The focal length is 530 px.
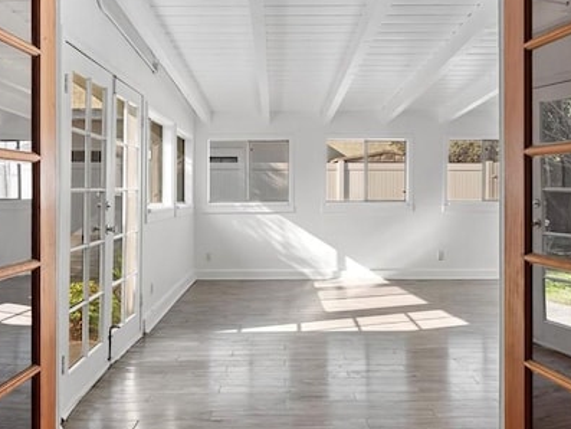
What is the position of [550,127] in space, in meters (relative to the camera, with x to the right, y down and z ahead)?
(0.79, -0.26, 1.59)

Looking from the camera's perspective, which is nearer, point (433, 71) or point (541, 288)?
point (541, 288)

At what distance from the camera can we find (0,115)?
1457 mm

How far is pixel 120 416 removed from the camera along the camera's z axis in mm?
2759

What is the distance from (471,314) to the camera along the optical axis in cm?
518

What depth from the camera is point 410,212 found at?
7.47 metres

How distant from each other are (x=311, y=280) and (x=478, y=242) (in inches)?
94.2

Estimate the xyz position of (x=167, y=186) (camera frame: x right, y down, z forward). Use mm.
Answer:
(-1322, -316, 5902)

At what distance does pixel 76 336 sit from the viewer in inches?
121

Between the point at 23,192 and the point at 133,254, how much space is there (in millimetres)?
2617

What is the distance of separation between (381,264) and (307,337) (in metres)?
3.35

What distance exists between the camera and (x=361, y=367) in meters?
3.55

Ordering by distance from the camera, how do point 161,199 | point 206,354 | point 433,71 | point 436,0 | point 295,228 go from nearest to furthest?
point 436,0 → point 206,354 → point 433,71 → point 161,199 → point 295,228

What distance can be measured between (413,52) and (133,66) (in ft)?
7.41

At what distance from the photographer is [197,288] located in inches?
262

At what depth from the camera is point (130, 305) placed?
4.08 meters

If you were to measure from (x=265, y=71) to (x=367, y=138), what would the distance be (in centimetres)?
315

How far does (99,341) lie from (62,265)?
2.96 ft

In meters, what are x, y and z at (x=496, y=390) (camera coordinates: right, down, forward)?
(1.21, 1.01, 3.10)

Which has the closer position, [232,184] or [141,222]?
[141,222]

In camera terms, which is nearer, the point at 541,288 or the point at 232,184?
the point at 541,288

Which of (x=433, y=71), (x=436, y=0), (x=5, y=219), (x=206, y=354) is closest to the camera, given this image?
(x=5, y=219)

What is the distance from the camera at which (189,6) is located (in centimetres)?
325
